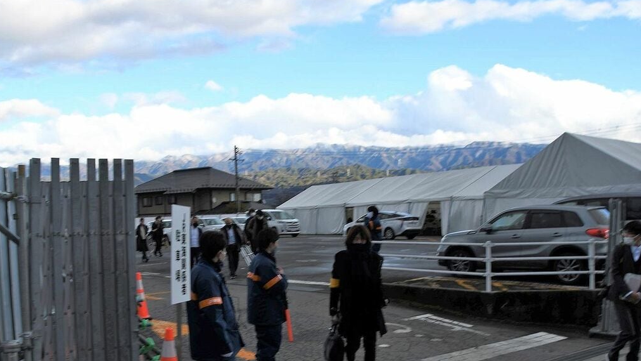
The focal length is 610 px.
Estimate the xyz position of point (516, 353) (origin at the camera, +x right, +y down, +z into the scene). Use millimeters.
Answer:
(2654, 2333, 8156)

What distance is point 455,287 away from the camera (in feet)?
36.8

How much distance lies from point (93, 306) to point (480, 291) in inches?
285

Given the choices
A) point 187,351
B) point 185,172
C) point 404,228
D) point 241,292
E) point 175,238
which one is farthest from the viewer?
point 185,172

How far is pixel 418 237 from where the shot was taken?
108 ft

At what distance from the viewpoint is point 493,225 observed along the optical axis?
1351 centimetres

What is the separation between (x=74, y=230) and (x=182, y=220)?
1008 millimetres

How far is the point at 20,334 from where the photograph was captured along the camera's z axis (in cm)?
463

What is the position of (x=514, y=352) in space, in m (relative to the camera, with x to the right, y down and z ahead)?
(2.63, 2.33, 8.18)

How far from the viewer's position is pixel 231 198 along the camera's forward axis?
6889cm

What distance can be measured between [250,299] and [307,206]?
114 feet

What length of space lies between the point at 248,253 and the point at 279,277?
39.4 feet

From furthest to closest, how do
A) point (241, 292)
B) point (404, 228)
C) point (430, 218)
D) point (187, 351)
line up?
1. point (430, 218)
2. point (404, 228)
3. point (241, 292)
4. point (187, 351)

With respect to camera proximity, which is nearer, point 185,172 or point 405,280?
point 405,280

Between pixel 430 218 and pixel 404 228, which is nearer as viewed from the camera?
pixel 404 228

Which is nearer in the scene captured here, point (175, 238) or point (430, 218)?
point (175, 238)

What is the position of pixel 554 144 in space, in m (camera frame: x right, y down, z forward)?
(9.38, -1.42, 24.24)

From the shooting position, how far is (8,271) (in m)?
4.61

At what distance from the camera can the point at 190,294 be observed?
5.15 meters

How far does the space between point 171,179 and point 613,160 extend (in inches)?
2226

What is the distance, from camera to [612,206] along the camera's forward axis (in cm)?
855

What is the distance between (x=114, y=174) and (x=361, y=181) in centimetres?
3671

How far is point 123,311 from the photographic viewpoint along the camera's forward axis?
4.86m
